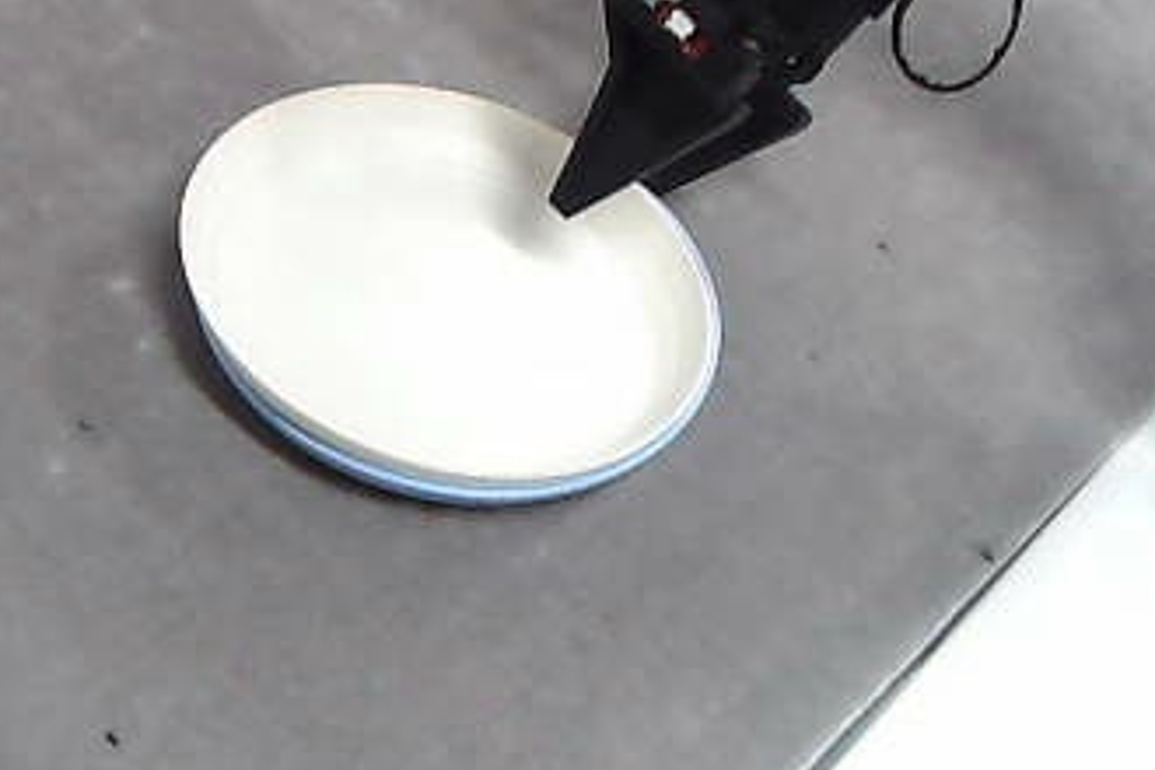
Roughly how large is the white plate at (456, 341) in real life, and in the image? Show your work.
Actual size ≈ 20.4 cm
Edge pixels: (185, 193), (699, 398)
Size in the image = √((699 − 185)² + (398 − 193)²) = 553 px
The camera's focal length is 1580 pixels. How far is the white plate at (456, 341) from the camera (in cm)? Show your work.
Depth = focal length × actual size ÷ size in the image = 1580 × 20.4 ÷ 553 = 58.3 cm
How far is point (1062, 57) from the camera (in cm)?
80.0
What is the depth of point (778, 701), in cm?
53.4
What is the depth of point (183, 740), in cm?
48.4
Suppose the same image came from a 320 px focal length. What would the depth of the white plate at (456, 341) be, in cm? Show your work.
Depth = focal length × actual size ÷ size in the image = 320 × 20.4 ÷ 553 = 11.8 cm
